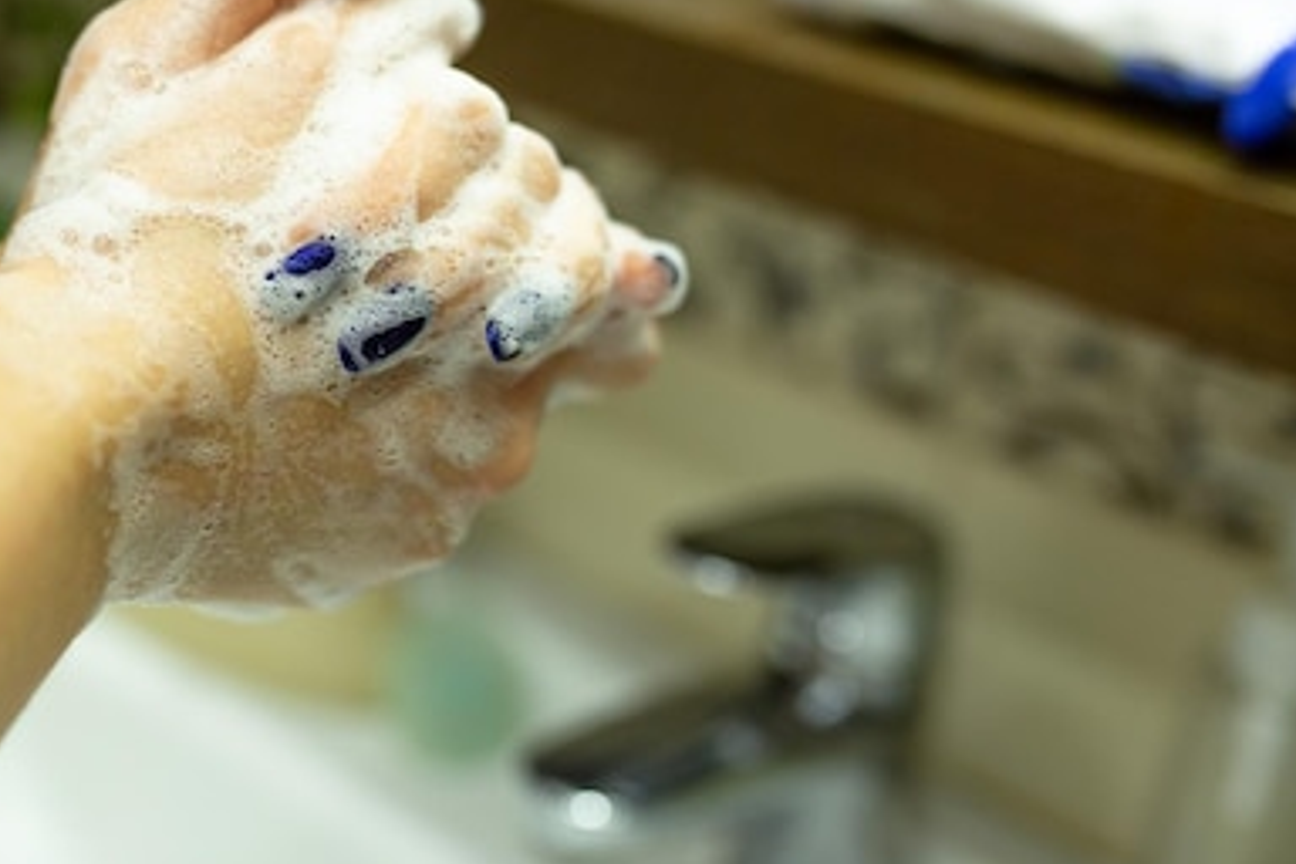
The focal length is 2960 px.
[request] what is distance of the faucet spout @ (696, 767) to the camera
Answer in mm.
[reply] 854
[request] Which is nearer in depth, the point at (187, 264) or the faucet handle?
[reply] point at (187, 264)
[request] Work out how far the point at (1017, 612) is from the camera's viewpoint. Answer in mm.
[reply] 933
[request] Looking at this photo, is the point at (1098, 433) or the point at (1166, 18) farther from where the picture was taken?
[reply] point at (1098, 433)
